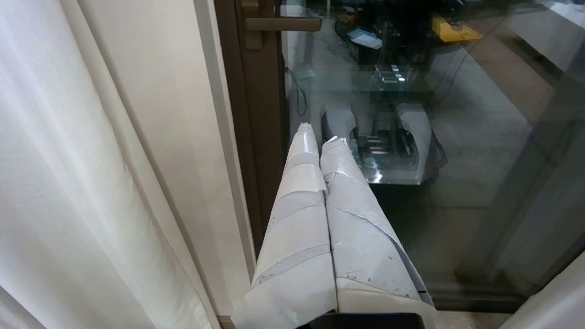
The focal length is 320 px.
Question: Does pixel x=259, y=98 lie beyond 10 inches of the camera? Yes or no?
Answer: Yes

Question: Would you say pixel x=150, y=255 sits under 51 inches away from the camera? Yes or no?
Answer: Yes

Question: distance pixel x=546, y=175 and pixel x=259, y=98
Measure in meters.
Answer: About 0.684 meters

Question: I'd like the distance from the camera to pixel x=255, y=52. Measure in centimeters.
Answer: About 55.9 centimeters

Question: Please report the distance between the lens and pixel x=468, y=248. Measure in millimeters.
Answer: About 962 millimeters

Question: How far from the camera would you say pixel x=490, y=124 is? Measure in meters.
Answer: About 0.647 meters

